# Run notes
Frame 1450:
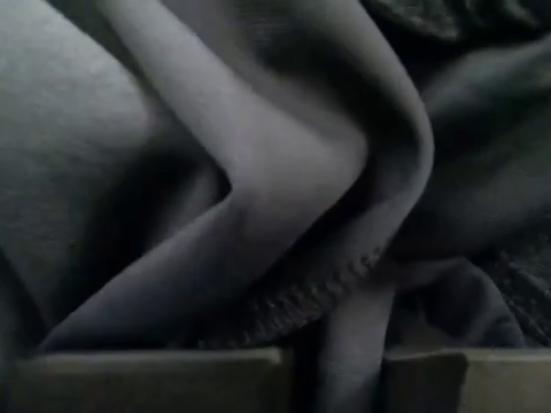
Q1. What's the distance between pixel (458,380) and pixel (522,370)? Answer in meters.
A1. 0.006 m.

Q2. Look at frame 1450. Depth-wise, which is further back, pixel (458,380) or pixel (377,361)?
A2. Pixel (377,361).

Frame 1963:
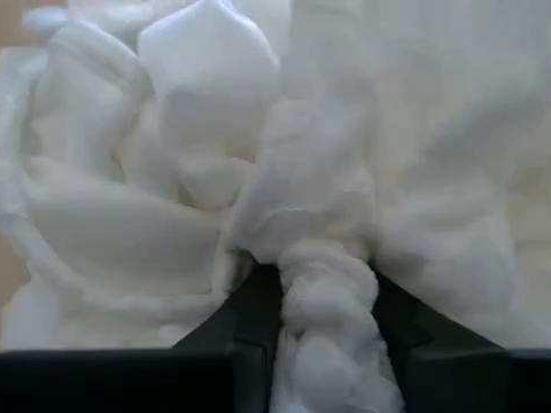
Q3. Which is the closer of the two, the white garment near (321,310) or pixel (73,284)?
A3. The white garment near (321,310).

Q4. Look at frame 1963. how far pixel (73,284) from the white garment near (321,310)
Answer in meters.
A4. 0.069 m.

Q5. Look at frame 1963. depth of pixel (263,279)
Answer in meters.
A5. 0.087 m.

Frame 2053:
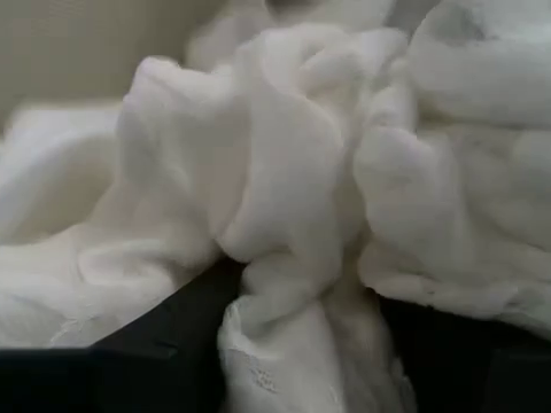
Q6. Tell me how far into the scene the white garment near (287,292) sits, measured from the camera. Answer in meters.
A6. 0.084 m.

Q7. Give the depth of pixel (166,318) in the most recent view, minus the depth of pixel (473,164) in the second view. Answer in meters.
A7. -0.036 m.

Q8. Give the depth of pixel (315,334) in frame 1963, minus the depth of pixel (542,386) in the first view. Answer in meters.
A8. 0.041 m.

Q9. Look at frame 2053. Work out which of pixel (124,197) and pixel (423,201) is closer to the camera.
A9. Pixel (423,201).

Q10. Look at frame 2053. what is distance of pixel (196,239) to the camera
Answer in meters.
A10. 0.095 m.

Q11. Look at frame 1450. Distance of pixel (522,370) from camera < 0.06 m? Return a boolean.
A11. True

